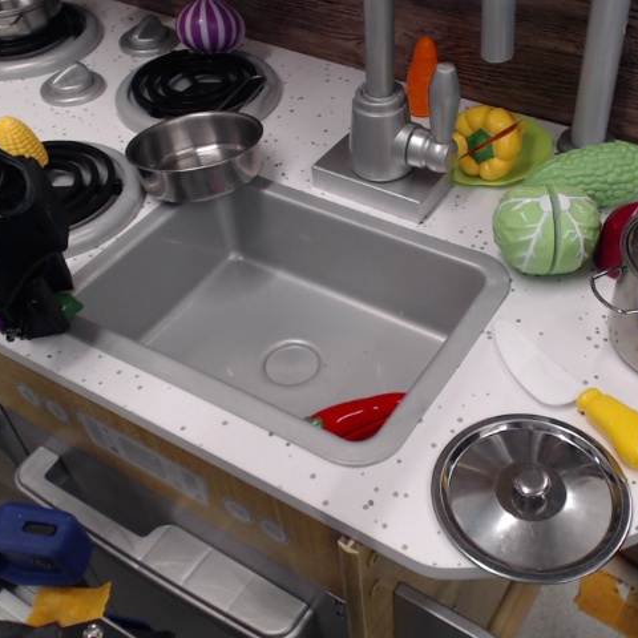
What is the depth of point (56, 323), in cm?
47.2
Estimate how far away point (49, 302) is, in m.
0.461
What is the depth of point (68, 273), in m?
0.507
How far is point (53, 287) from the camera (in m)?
0.510
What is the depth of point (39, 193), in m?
0.421
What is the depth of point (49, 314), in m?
0.463
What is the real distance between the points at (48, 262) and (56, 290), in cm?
2.6
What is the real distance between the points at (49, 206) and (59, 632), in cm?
27.8
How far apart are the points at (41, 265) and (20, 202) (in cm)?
8.4
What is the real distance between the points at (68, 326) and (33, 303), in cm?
3.7
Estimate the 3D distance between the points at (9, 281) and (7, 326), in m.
0.025
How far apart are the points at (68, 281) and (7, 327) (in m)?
0.078
